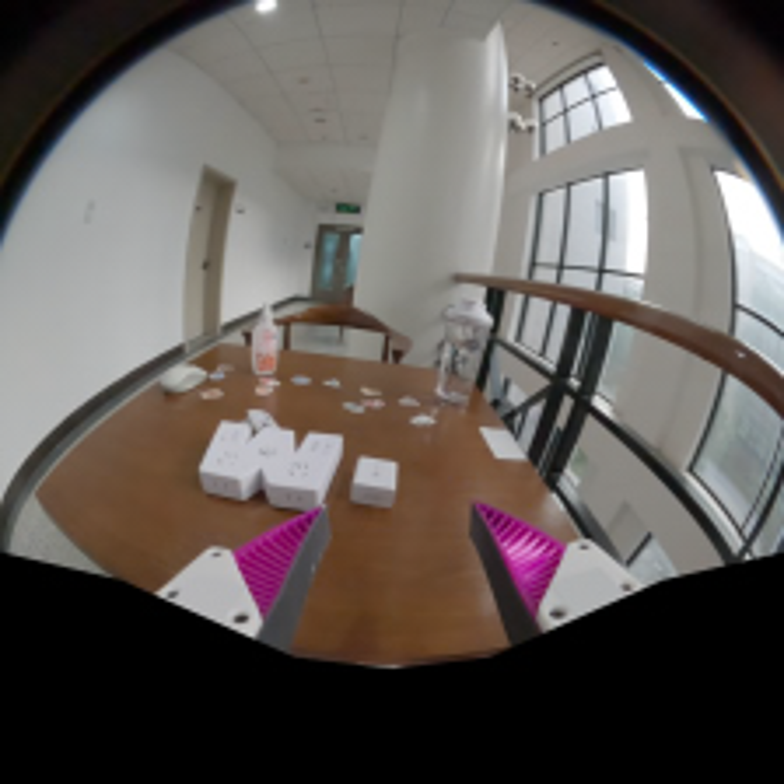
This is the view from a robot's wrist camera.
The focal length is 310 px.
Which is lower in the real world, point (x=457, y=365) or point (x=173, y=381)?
point (x=173, y=381)

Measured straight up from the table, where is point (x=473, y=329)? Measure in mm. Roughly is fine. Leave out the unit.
161

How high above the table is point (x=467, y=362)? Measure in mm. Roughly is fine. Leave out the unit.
98

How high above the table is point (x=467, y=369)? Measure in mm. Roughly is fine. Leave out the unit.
86

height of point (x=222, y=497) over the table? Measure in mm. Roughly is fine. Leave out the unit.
0

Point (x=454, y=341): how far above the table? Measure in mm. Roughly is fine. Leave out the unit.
131

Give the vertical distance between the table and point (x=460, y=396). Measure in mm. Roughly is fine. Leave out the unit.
28

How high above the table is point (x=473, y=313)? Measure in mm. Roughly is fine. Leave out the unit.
188

